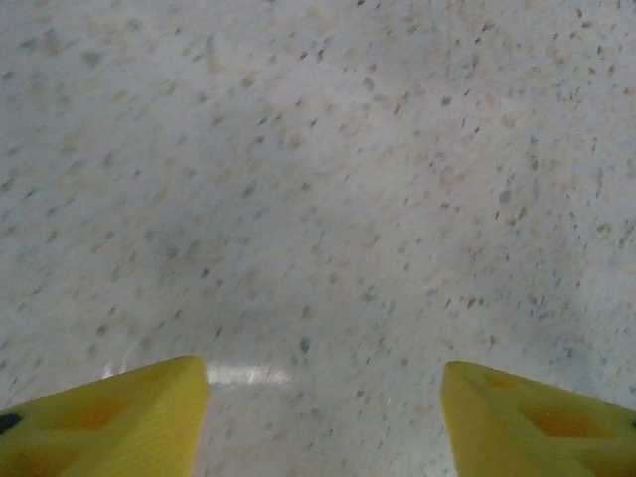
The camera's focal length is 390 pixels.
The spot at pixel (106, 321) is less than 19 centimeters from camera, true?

Yes.

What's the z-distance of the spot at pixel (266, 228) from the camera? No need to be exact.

12 centimeters.

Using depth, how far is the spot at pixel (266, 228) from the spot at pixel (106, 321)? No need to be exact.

6 centimeters.

